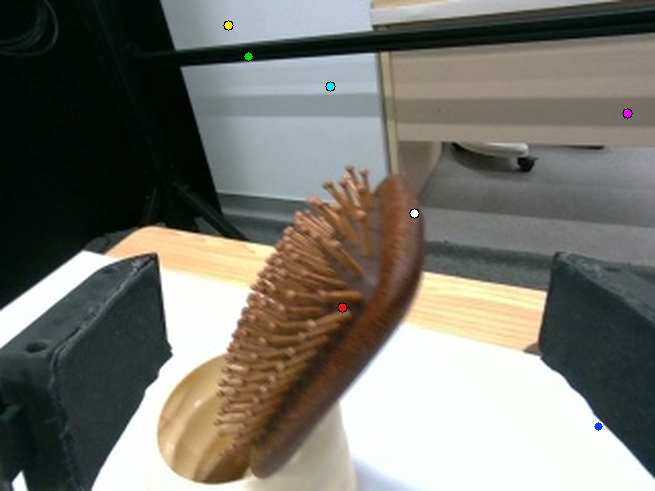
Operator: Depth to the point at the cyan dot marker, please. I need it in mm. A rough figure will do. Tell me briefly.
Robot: I'd say 1365 millimetres.
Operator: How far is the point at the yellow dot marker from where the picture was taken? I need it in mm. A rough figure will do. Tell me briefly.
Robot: Approximately 1386 millimetres.
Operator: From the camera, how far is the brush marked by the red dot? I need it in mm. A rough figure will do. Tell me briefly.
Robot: About 132 millimetres from the camera.
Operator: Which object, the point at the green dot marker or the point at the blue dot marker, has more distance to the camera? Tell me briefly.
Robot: The point at the green dot marker is more distant.
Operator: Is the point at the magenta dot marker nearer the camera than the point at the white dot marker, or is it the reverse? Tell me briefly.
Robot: The point at the white dot marker is nearer.
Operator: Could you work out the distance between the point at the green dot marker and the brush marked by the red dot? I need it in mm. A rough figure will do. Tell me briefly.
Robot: approx 1102 millimetres
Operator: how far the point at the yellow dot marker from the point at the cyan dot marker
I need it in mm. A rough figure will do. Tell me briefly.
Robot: Just about 383 millimetres.
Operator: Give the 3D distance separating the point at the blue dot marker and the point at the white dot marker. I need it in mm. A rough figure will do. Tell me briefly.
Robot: About 238 millimetres, straight-line.
